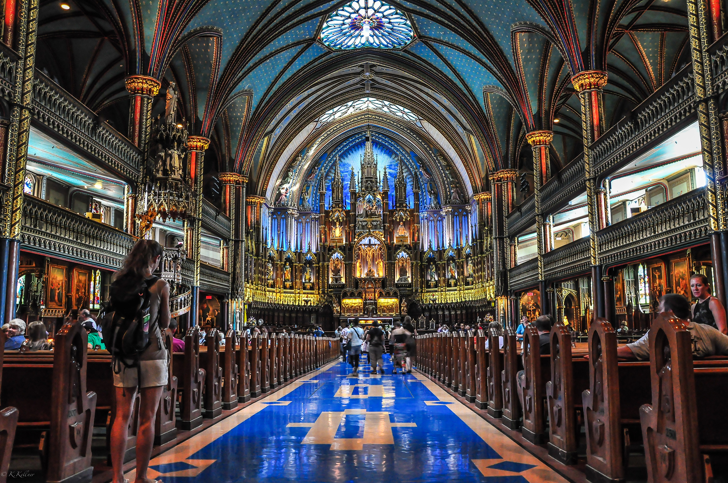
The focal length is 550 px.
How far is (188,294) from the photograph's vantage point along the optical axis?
704 inches

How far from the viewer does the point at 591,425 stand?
4207 mm

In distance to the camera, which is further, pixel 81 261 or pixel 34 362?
pixel 81 261

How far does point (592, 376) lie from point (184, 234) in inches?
789

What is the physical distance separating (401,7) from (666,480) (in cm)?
2395

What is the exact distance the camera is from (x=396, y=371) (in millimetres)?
15750

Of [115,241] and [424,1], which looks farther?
[424,1]

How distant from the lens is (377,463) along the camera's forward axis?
4.75 metres

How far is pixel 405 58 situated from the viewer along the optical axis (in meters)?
28.8

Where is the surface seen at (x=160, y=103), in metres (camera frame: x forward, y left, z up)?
(25.44, 9.35, 6.38)

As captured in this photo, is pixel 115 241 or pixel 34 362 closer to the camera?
pixel 34 362

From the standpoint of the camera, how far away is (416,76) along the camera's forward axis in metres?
29.6

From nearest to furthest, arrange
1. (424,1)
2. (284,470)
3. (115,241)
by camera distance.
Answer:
(284,470) → (115,241) → (424,1)

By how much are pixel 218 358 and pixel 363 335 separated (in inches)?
458

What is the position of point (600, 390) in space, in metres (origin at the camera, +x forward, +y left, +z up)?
(4.03, -1.72, -1.09)

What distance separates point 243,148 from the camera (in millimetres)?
27703

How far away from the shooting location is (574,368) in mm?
5035

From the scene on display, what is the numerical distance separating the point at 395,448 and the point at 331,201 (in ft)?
110

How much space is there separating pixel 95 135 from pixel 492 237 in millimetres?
21052

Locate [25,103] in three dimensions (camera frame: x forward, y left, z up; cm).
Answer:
(1099, 674, 275)

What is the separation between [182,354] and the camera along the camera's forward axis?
6.32 meters

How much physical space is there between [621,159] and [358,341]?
906 centimetres

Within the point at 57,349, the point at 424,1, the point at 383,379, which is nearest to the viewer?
the point at 57,349
